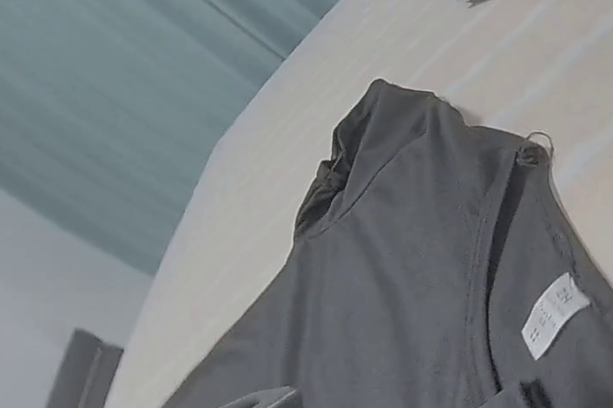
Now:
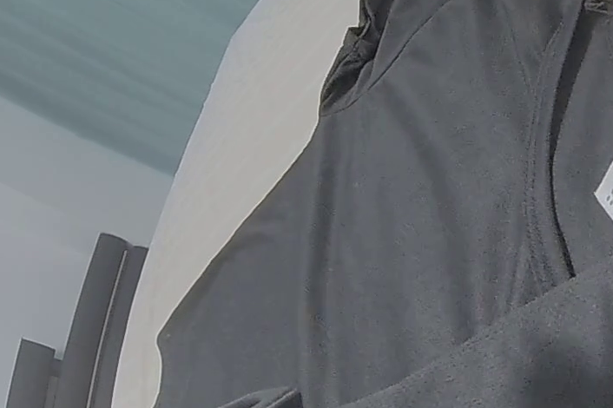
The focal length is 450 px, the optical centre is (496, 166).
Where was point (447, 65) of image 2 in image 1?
[406, 205]
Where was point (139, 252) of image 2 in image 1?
[113, 352]
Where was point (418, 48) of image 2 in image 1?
[382, 185]
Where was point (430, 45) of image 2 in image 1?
[392, 184]
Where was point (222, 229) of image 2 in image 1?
[200, 340]
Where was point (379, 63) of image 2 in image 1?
[348, 195]
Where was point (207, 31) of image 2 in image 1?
[192, 135]
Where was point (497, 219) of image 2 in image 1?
[442, 351]
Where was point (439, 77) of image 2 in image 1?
[399, 216]
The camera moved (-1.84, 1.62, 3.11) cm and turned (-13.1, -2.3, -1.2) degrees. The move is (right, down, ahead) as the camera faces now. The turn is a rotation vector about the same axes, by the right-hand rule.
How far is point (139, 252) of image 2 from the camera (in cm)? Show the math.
Same point in image 1: (113, 352)
Lens distortion: too large to triangulate
Depth by eye ≈ 199.7 cm
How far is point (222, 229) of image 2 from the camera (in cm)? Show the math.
Same point in image 1: (200, 340)
Lens distortion: too large to triangulate
Depth by eye ≈ 46.8 cm
